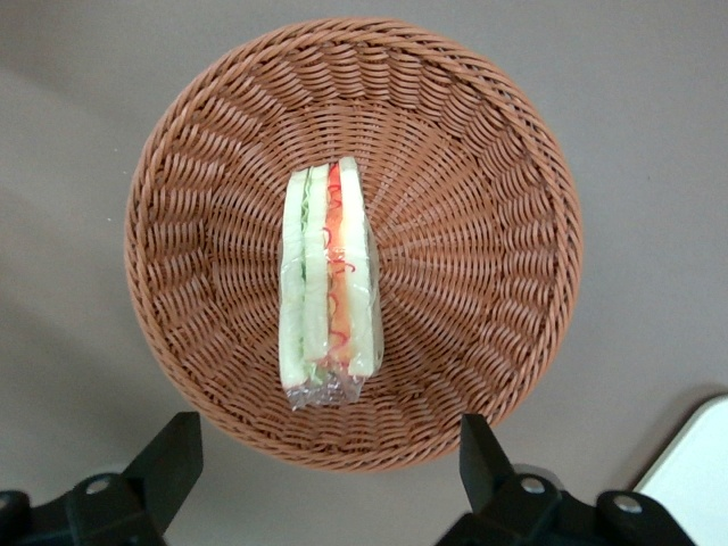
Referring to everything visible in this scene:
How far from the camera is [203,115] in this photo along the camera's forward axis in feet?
0.899

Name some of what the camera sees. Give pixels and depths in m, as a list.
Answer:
- basket (478,262): 0.316 m
- sandwich (330,284): 0.236 m

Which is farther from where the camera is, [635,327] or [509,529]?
[635,327]

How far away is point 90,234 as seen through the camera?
339 millimetres

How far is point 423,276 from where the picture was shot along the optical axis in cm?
31.8

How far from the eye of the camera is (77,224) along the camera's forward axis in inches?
13.30

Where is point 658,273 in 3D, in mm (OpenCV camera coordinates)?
(216, -4, 326)

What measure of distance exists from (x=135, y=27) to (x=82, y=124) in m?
0.080

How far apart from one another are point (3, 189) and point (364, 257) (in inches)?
11.62

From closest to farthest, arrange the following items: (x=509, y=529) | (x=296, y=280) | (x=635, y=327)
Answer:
(x=509, y=529) → (x=296, y=280) → (x=635, y=327)

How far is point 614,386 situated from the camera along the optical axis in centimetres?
34.3

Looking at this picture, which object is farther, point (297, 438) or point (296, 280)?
point (297, 438)

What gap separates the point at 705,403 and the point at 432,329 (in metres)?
0.225

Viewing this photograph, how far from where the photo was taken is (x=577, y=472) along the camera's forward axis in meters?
0.359

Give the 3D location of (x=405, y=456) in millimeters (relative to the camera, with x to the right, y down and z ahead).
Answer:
(26, 122, 303)

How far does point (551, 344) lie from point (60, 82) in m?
0.388

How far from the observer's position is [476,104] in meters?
0.268

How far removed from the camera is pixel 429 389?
32.8cm
